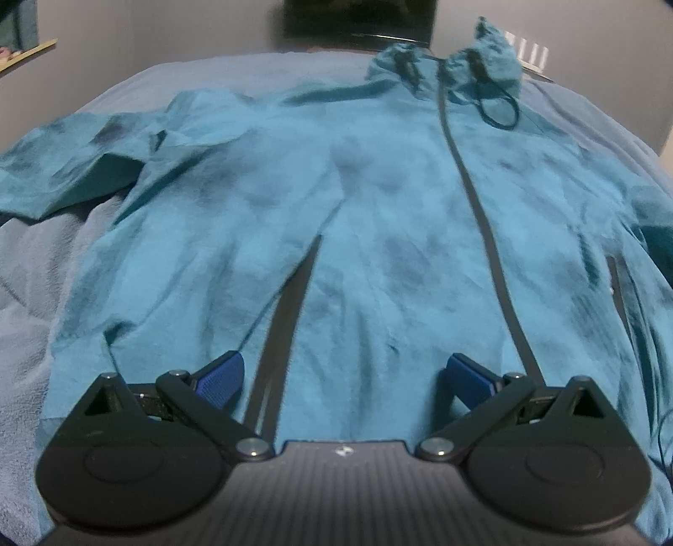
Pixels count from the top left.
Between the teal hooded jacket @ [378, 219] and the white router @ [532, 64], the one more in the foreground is the teal hooded jacket.
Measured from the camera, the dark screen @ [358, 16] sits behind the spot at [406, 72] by 731 millimeters.
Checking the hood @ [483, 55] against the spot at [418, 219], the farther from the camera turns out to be the hood @ [483, 55].
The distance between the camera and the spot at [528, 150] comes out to 405 millimeters.
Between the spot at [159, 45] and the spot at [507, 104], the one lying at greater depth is the spot at [159, 45].
